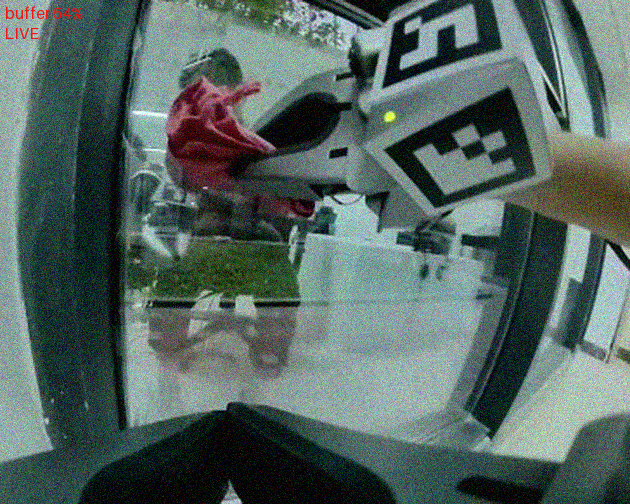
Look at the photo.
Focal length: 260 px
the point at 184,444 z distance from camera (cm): 5.9
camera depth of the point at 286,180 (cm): 17.3
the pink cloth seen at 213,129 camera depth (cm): 16.4
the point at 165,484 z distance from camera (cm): 4.7
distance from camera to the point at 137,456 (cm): 4.6
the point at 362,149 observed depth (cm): 14.5
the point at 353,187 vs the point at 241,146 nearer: point at 353,187
